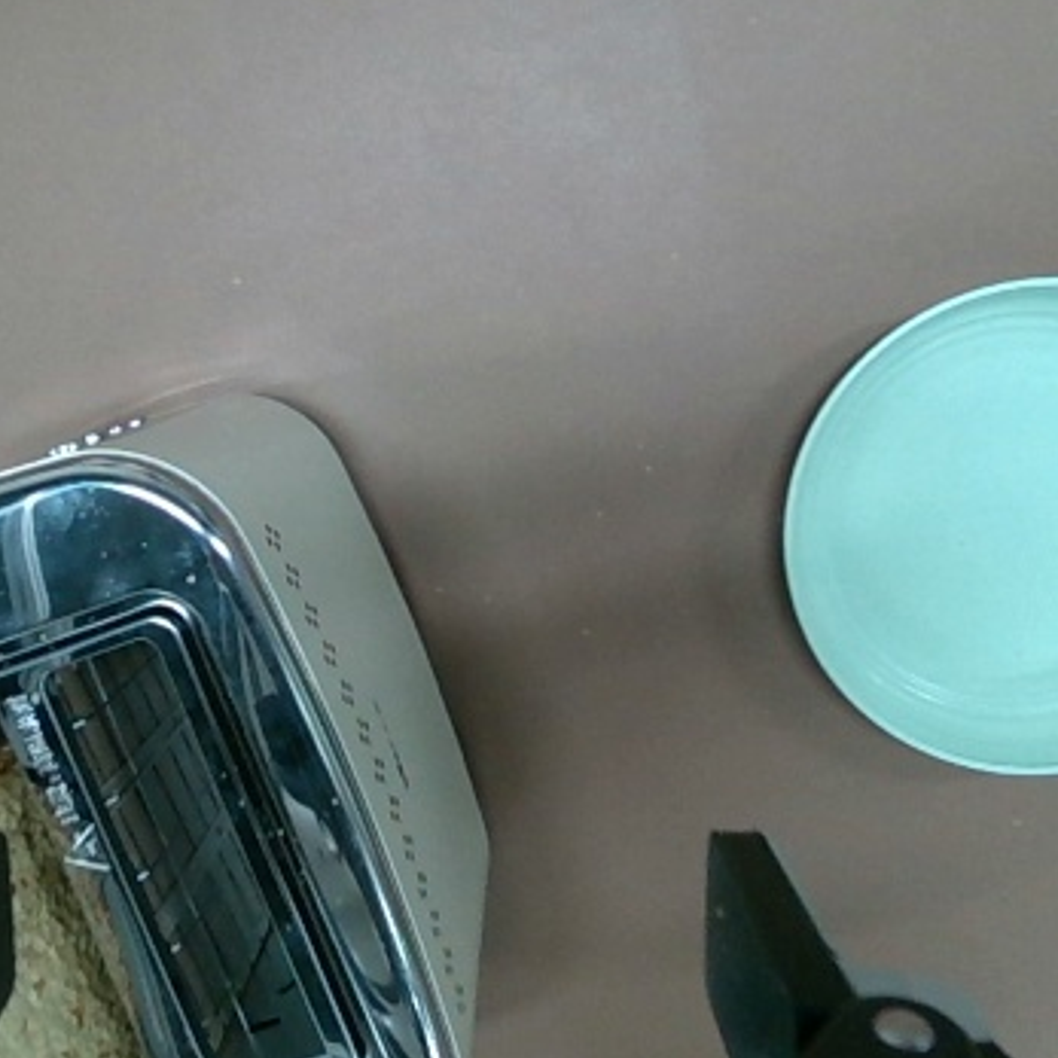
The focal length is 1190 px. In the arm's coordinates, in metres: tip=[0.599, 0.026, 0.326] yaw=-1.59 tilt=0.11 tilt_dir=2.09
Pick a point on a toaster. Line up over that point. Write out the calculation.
Toaster: pixel (160, 608)
Where the gripper would land: (489, 441)
Error right in the image ~ -0.081 m
Error up in the image ~ -0.014 m
Image right, in the arm's axes = (cos(yaw), sin(yaw)) = (cos(-1.59), sin(-1.59)) = (-0.019, -1.000)
Image up, in the arm's axes = (-sin(yaw), cos(yaw)) = (1.000, -0.019)
Move = error right * image right + error up * image up = -0.081 * (-0.019, -1.000) + (-0.014) * (1.000, -0.019) = (-0.012, 0.081) m
Target = tip + move = (0.599, 0.026) + (-0.012, 0.081) = (0.587, 0.107) m
Length of the move = sqrt((-0.012)**2 + 0.081**2) = 0.082 m
Lined up before moving (within 0.02 m)? 0.082 >= 0.02, so no
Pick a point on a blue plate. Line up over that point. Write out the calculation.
Blue plate: pixel (1047, 504)
Where the gripper would land: (489, 441)
Error right in the image ~ 0.226 m
Error up in the image ~ -0.026 m
Image right, in the arm's axes = (cos(yaw), sin(yaw)) = (cos(-1.59), sin(-1.59)) = (-0.019, -1.000)
Image up, in the arm's axes = (-sin(yaw), cos(yaw)) = (1.000, -0.019)
Move = error right * image right + error up * image up = 0.226 * (-0.019, -1.000) + (-0.026) * (1.000, -0.019) = (-0.030, -0.226) m
Target = tip + move = (0.599, 0.026) + (-0.030, -0.226) = (0.569, -0.200) m
Length of the move = sqrt((-0.030)**2 + (-0.226)**2) = 0.228 m
Lined up before moving (within 0.02 m)? 0.228 >= 0.02, so no
